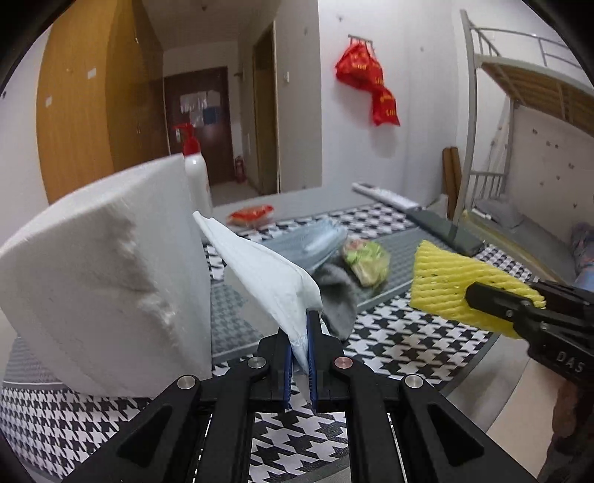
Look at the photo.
**Question:** Judging by the image, how wide do you think the green bag at x=366, y=262 is?
**Answer:** about 0.048 m

**Question:** Along the viewing direction, how far away is the grey sock at x=340, y=297?
**Answer:** about 0.228 m

**Question:** Compute the norm of the vector from the white tissue at x=260, y=268 to the white foam block at x=104, y=275.
**Answer:** about 0.081 m

**Question:** Of the two, the white tissue at x=260, y=268 and the green bag at x=366, y=262, which one is farther back?
**Answer:** the green bag

